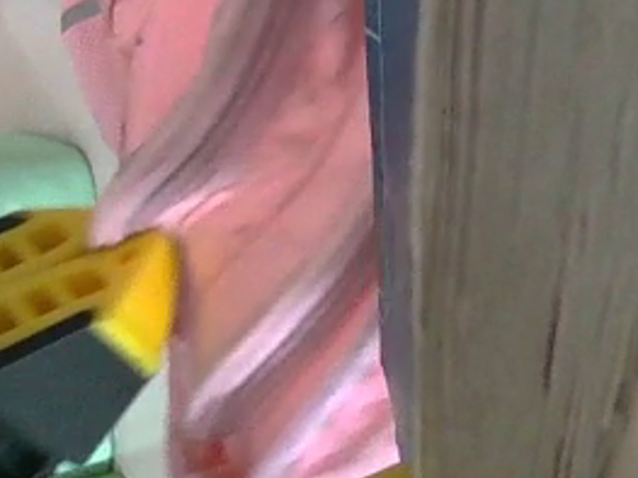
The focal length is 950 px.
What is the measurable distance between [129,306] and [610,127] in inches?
8.84

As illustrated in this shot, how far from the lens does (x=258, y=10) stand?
0.732 feet

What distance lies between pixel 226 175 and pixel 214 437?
2.87 inches

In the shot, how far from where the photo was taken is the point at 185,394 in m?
0.270

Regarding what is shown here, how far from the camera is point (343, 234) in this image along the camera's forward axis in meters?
0.224

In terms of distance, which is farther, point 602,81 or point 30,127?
point 30,127

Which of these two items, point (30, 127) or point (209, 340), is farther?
point (30, 127)

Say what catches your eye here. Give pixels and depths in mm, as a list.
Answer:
- books (602, 76): 52 mm

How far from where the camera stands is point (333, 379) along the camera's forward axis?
238mm

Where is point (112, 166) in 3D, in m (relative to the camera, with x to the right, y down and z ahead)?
(-0.134, -0.050, 0.659)

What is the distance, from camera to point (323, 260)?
0.228 meters

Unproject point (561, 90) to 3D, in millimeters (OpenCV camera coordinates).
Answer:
(14, -8, 52)

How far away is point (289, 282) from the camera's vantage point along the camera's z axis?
9.29 inches

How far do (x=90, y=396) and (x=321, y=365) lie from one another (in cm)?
7.0

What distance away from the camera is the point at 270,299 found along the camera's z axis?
0.241 metres

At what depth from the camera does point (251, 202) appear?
248 mm

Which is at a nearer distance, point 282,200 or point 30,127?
point 282,200
